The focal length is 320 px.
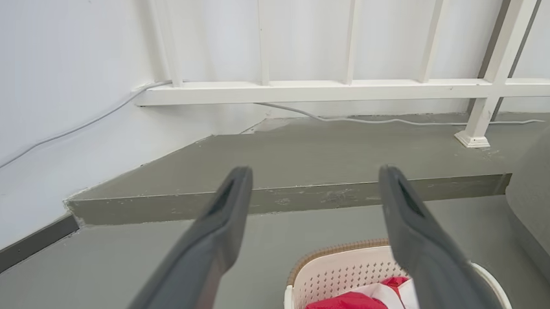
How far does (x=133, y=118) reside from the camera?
0.73m

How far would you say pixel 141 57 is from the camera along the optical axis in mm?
688

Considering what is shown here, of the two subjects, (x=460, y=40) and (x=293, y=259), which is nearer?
(x=293, y=259)

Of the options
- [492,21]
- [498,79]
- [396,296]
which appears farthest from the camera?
[492,21]

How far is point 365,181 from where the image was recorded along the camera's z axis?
0.73 meters

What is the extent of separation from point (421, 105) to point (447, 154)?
0.28m

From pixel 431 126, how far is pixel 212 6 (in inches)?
27.97

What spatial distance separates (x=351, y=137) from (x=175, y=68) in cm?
49.5

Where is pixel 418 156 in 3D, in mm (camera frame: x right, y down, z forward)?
(382, 5, 814)

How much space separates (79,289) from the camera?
0.61 m

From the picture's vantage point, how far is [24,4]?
0.51m

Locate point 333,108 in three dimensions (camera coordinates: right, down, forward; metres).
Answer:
(0.188, -0.149, 1.012)

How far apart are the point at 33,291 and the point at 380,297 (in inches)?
24.85

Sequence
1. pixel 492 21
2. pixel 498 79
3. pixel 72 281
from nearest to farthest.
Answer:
pixel 72 281 < pixel 498 79 < pixel 492 21

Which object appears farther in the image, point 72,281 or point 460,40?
point 460,40

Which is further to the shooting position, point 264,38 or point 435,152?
point 435,152

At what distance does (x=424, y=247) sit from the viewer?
0.238ft

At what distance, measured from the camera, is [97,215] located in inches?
28.49

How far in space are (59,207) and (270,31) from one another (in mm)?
673

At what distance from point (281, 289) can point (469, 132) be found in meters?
0.68

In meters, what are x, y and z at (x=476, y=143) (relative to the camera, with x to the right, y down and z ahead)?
(0.572, -0.031, 0.847)

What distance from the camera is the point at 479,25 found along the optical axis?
925 millimetres

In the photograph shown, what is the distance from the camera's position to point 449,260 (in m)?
0.07
